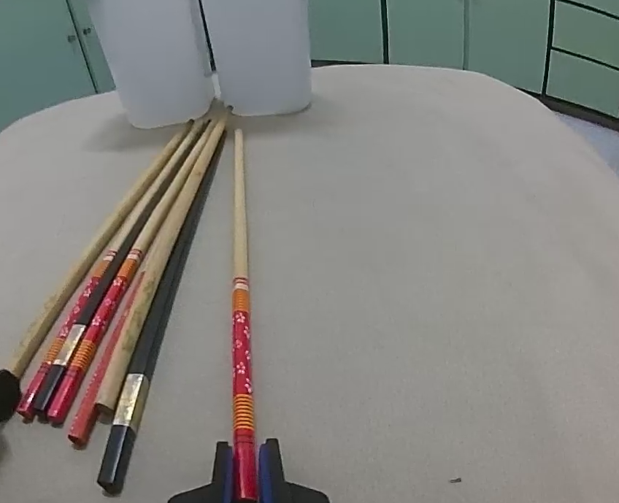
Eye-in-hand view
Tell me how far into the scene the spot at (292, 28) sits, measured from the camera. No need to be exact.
About 0.28 m.
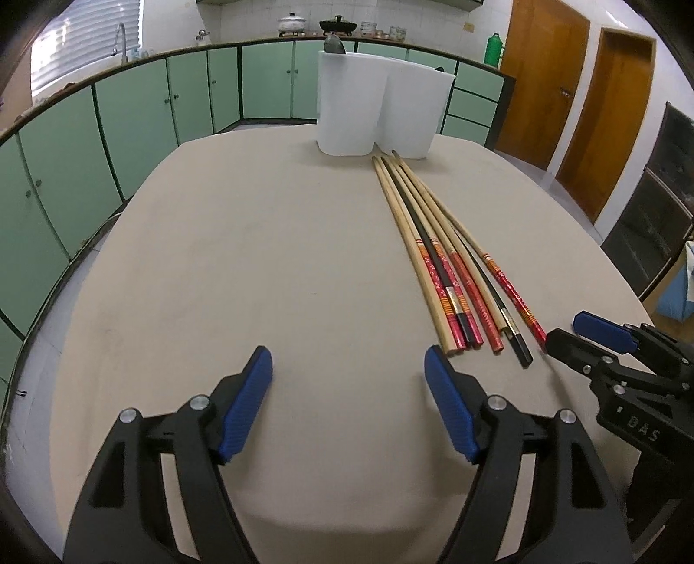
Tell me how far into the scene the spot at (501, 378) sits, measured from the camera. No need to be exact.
About 0.13 m.
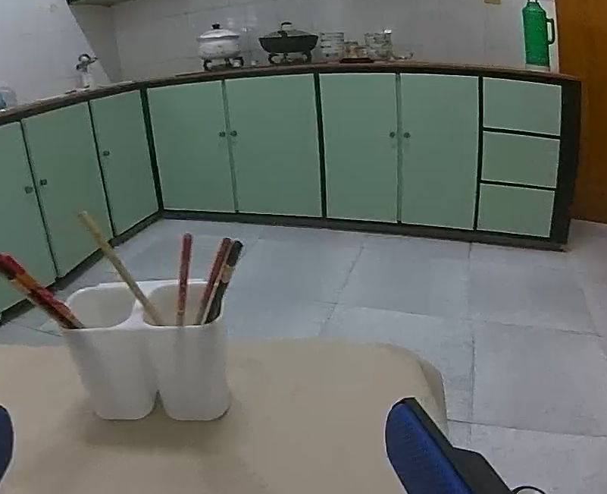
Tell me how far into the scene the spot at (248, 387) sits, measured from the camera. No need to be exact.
About 0.48 m.
